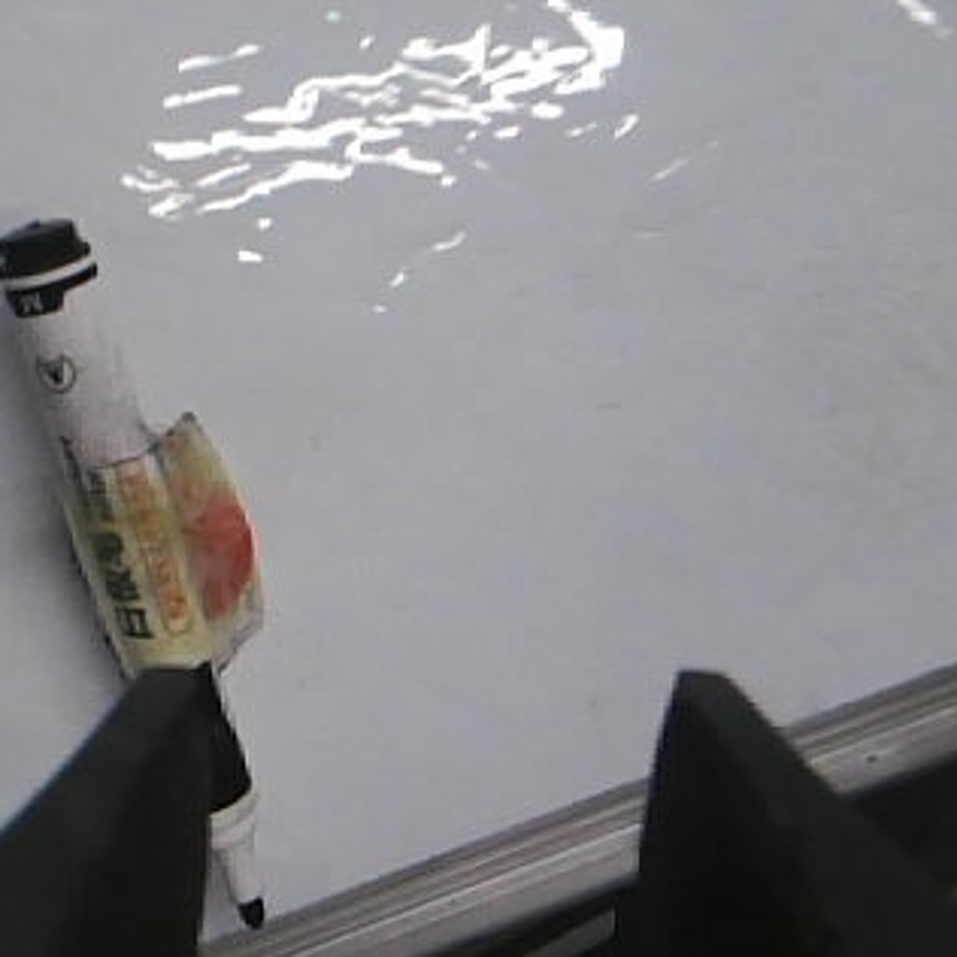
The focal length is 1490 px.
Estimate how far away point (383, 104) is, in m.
0.271
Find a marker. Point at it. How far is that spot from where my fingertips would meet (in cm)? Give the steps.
Where the fingertips would meet: pixel (424, 776), depth: about 11.6 cm
Marker: pixel (162, 534), depth: about 25.1 cm
Ahead = object depth - fingertip depth = 25.1 - 11.6 = 13.5 cm
Right of the fingertips: about -4.4 cm
Down from the fingertips: about -0.2 cm
Straight-line distance = sqrt(ahead^2 + right^2 + down^2) = sqrt(13.5^2 + (-4.4)^2 + (-0.2)^2) = 14.2 cm
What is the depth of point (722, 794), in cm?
9.3
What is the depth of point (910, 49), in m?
0.294
